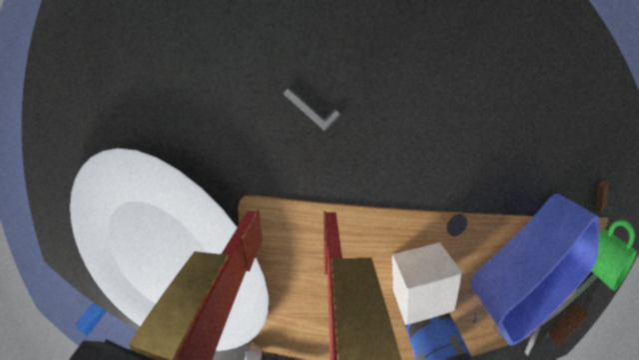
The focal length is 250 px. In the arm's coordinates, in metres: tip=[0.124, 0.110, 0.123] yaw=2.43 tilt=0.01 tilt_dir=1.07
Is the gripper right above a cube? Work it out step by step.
Cube: at (425, 282)
Spot straight below the gripper: (299, 192)
Error right in the picture ≈ 0.095 m
Error up in the picture ≈ -0.054 m
Picture right, in the arm's axes = (cos(yaw), sin(yaw)) = (cos(2.43), sin(2.43)) = (-0.757, 0.653)
Picture up, in the arm's axes = (-sin(yaw), cos(yaw)) = (-0.653, -0.757)
Move = error right × picture right + error up × picture up = 0.095 × (-0.757, 0.653) + (-0.054) × (-0.653, -0.757) = (-0.037, 0.103) m
Goal = tip + move = (0.124, 0.110) + (-0.037, 0.103) = (0.087, 0.213) m
Distance to move = √((-0.037)² + 0.103²) = 0.109 m
Lined up (within 0.02 m)? 0.109 ≥ 0.02, so no
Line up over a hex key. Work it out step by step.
Hex key: at (312, 111)
Spot straight below the gripper: (299, 192)
Error right in the picture ≈ 0.010 m
Error up in the picture ≈ 0.062 m
Picture right, in the arm's axes = (cos(yaw), sin(yaw)) = (cos(2.43), sin(2.43)) = (-0.757, 0.653)
Picture up, in the arm's axes = (-sin(yaw), cos(yaw)) = (-0.653, -0.757)
Move = error right × picture right + error up × picture up = 0.010 × (-0.757, 0.653) + 0.062 × (-0.653, -0.757) = (-0.048, -0.040) m
Goal = tip + move = (0.124, 0.110) + (-0.048, -0.040) = (0.076, 0.070) m
Distance to move = √((-0.048)² + (-0.040)²) = 0.062 m
Already lined up (within 0.02 m)? 0.062 ≥ 0.02, so no
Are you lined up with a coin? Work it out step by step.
Coin: at (456, 225)
Spot straight below the gripper: (299, 192)
Error right in the picture ≈ 0.138 m
Error up in the picture ≈ -0.031 m
Picture right, in the arm's axes = (cos(yaw), sin(yaw)) = (cos(2.43), sin(2.43)) = (-0.757, 0.653)
Picture up, in the arm's axes = (-sin(yaw), cos(yaw)) = (-0.653, -0.757)
Move = error right × picture right + error up × picture up = 0.138 × (-0.757, 0.653) + (-0.031) × (-0.653, -0.757) = (-0.084, 0.114) m
Goal = tip + move = (0.124, 0.110) + (-0.084, 0.114) = (0.040, 0.224) m
Distance to move = √((-0.084)² + 0.114²) = 0.142 m
Lined up (within 0.02 m)? 0.142 ≥ 0.02, so no
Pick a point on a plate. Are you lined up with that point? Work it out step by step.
Plate: at (154, 236)
Spot straight below the gripper: (299, 192)
Error right in the picture ≈ -0.145 m
Error up in the picture ≈ -0.045 m
Picture right, in the arm's axes = (cos(yaw), sin(yaw)) = (cos(2.43), sin(2.43)) = (-0.757, 0.653)
Picture up, in the arm's axes = (-sin(yaw), cos(yaw)) = (-0.653, -0.757)
Move = error right × picture right + error up × picture up = -0.145 × (-0.757, 0.653) + (-0.045) × (-0.653, -0.757) = (0.139, -0.061) m
Goal = tip + move = (0.124, 0.110) + (0.139, -0.061) = (0.263, 0.049) m
Distance to move = √(0.139² + (-0.061)²) = 0.152 m
Lined up (within 0.02 m)? 0.152 ≥ 0.02, so no
